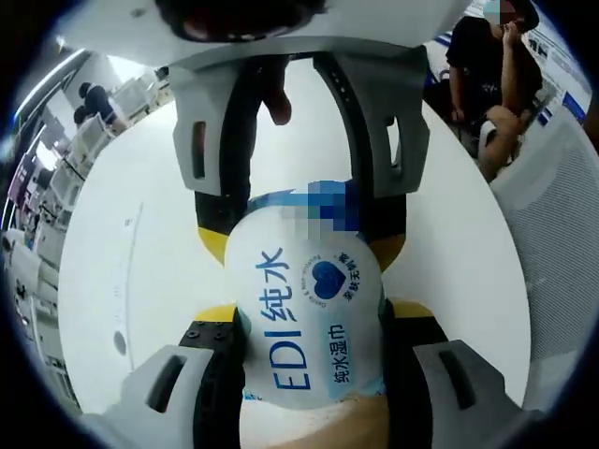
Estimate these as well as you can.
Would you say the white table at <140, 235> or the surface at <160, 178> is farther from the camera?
surface at <160, 178>
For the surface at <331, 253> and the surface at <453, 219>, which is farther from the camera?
surface at <453, 219>
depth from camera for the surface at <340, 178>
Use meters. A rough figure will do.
0.23
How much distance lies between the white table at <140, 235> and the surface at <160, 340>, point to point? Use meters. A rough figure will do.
0.16
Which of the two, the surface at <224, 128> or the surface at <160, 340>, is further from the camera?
surface at <160, 340>
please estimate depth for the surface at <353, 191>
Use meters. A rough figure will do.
0.09
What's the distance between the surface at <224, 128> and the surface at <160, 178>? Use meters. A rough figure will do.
0.32
